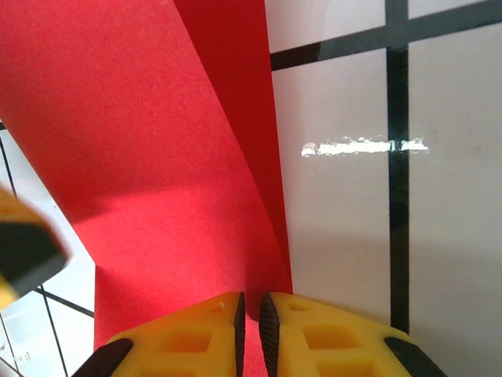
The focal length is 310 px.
how far up or down should you move the gripper, in its own frame, to line up on the paper at pixel <158, 157>?
[A] 3.8 centimetres up [B] 3.8 centimetres down
=> A
fingertips to the paper at pixel <158, 157>, forward component along the tool axis only?
[A] 2.4 centimetres [B] 3.7 centimetres
=> A
sideways offset the paper at pixel <158, 157> vs gripper
[A] 3.1 centimetres right [B] 3.1 centimetres left
=> B
